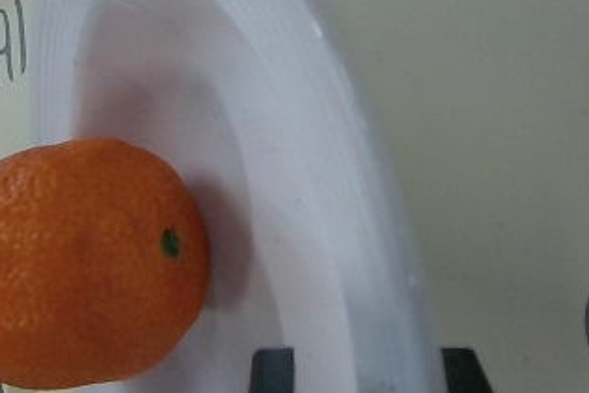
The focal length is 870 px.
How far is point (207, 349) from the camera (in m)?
0.239
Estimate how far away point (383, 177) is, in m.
0.142
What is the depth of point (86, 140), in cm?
24.6
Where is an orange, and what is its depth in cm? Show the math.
Position in the image: (68, 248)
Opposite edges: (51, 146), (87, 381)
Apparent size = √((87 − 51)² + (381 − 146)²) = 238 px
Actual size ≈ 6.2 cm
Depth = focal length × actual size ÷ apparent size = 870 × 6.2 ÷ 238 = 22.7 cm
